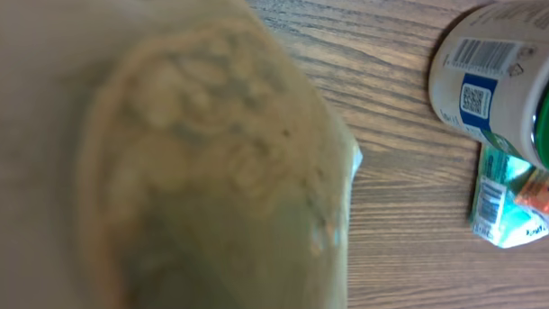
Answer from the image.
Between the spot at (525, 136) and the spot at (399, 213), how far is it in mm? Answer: 96 mm.
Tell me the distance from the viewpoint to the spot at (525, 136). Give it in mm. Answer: 109 mm.
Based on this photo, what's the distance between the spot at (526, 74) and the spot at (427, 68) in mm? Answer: 53 mm.
